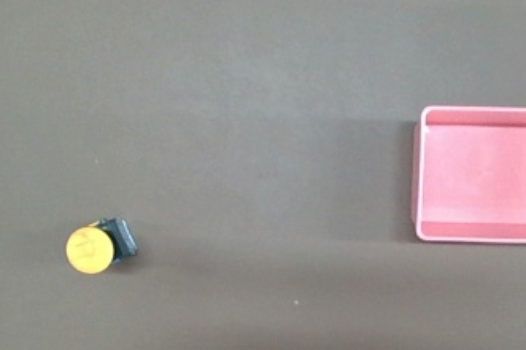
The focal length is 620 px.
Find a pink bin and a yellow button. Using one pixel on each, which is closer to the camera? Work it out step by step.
Pink bin: at (504, 175), depth ≈ 56.7 cm
Yellow button: at (91, 247), depth ≈ 50.3 cm
Compare the depths: 50.3 < 56.7
Answer: yellow button
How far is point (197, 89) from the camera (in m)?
0.567
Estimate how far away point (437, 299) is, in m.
0.582
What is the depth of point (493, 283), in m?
0.579
